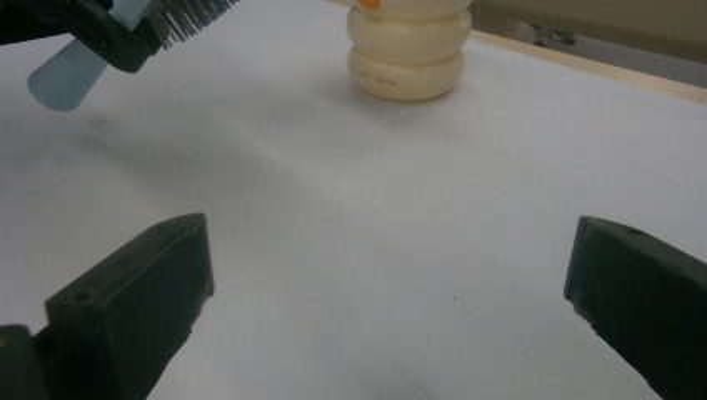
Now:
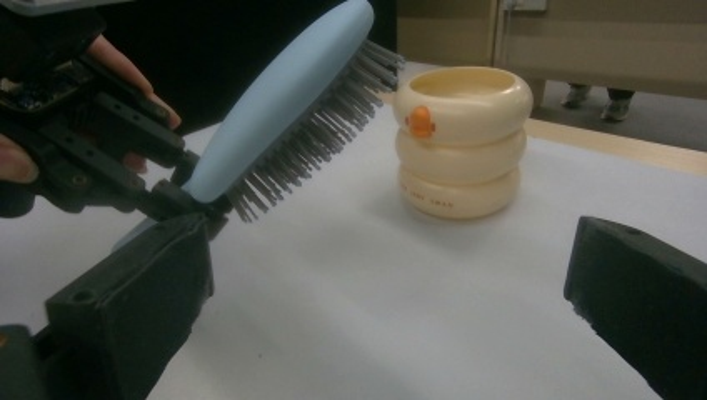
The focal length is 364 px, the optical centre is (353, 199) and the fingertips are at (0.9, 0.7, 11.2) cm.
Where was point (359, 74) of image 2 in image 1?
out of view
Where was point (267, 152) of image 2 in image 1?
out of view
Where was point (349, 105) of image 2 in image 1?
out of view
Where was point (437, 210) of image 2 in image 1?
[381, 90]
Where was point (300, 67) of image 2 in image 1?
out of view
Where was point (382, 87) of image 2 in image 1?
out of view
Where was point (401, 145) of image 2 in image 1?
[352, 25]
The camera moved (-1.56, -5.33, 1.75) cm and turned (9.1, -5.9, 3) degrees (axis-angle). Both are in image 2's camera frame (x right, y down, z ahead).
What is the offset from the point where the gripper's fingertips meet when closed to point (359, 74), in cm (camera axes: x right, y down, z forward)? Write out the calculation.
In image 1: out of view, so can't triangulate
Depth by eye ≈ 15.8 cm
Right of the camera = (x − centre x) × depth ÷ focal length = (359 − 353) × 15.8 ÷ 364 = 0.3 cm
Down from the camera = (y − centre y) × depth ÷ focal length = (74 − 199) × 15.8 ÷ 364 = -5.4 cm
From the fingertips = (right, down, depth) − fingertips = (0.3, -5.4, 15.8) − (0.9, 0.7, 11.2) = (-0.6, -6.1, 4.6) cm
Would closing now pinch that exact spot? no
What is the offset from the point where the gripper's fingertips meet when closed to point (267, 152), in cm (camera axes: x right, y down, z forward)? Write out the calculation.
In image 1: out of view, so can't triangulate
Depth by eye ≈ 16.0 cm
Right of the camera = (x − centre x) × depth ÷ focal length = (267 − 353) × 16.0 ÷ 364 = -3.8 cm
Down from the camera = (y − centre y) × depth ÷ focal length = (152 − 199) × 16.0 ÷ 364 = -2.1 cm
From the fingertips = (right, down, depth) − fingertips = (-3.8, -2.1, 16.0) − (0.9, 0.7, 11.2) = (-4.7, -2.8, 4.8) cm
Would closing now pinch that exact spot? no
